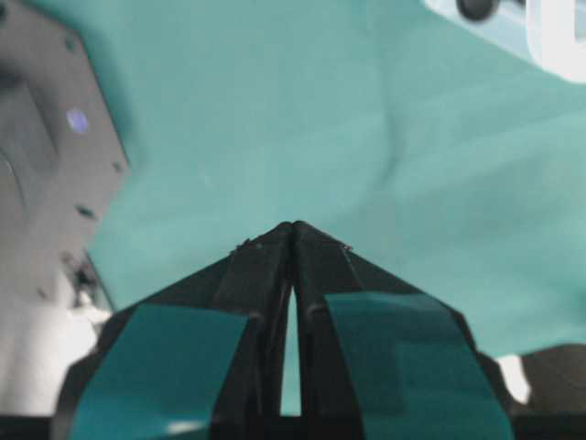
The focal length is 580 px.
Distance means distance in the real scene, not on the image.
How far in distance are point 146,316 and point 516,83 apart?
0.412 metres

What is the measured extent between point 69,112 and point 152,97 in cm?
5.3

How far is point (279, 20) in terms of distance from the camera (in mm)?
373

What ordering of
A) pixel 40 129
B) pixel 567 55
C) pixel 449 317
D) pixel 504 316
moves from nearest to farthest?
pixel 449 317 < pixel 504 316 < pixel 567 55 < pixel 40 129

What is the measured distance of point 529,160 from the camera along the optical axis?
1.489 feet

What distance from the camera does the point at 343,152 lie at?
1.393 feet

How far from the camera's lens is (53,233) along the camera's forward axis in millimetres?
405

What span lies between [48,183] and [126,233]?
6.6 cm

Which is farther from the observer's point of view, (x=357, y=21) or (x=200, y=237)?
(x=200, y=237)

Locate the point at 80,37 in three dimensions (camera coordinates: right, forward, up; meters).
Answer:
(-0.123, 0.351, 0.108)

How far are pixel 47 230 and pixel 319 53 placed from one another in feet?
0.728

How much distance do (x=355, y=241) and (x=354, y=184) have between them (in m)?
0.050

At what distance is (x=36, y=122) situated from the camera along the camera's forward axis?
14.55 inches

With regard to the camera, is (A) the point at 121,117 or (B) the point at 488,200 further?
(B) the point at 488,200

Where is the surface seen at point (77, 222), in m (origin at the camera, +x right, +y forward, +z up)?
(-0.144, 0.405, -0.004)

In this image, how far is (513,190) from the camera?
1.524ft

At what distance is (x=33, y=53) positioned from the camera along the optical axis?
0.349 meters

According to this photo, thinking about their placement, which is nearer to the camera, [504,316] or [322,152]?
[504,316]

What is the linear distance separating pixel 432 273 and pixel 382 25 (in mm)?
283

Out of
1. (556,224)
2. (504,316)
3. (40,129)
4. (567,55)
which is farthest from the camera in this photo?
(556,224)

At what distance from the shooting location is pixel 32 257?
1.345 ft

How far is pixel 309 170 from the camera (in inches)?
16.81

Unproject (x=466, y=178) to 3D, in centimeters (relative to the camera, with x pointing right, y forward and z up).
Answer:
(14.1, 45.2, 2.9)
